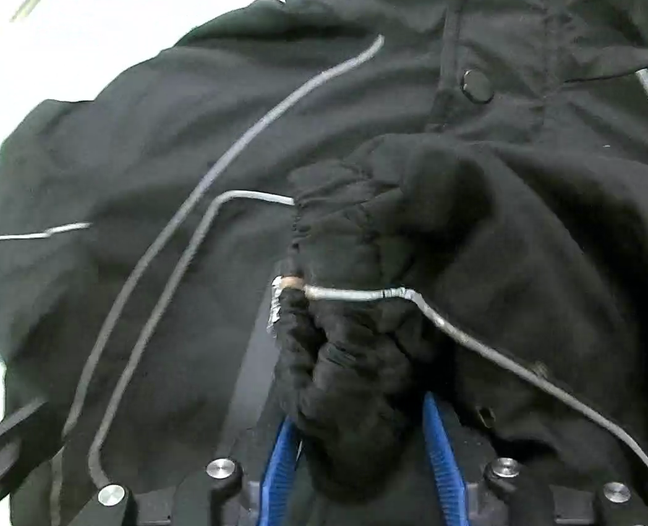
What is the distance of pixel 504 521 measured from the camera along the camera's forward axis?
0.054m

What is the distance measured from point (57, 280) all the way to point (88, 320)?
0.157 ft

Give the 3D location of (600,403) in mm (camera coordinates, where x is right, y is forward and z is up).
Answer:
(79, 83, -39)

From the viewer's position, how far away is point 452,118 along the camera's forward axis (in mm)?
128

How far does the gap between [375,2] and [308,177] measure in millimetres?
104

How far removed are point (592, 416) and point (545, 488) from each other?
0.038m

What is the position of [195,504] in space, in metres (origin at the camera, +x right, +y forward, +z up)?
(-0.027, 0.061, -0.046)

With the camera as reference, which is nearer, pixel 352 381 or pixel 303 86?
pixel 352 381

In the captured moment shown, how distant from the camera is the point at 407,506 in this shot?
0.104m

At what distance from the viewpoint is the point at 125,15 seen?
0.299 m

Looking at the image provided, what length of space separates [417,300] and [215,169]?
0.117 metres

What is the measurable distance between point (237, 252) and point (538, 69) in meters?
0.142

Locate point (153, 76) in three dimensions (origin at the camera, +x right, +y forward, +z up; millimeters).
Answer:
(-113, 209, 122)

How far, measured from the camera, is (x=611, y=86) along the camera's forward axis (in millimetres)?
103

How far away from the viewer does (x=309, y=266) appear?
10.3cm

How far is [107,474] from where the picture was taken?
15.4cm

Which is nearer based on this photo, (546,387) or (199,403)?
(546,387)

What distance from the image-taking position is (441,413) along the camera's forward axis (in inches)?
3.72

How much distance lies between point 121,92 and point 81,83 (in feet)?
0.434

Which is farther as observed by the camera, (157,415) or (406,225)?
(157,415)

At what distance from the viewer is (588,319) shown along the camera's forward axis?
0.277 ft
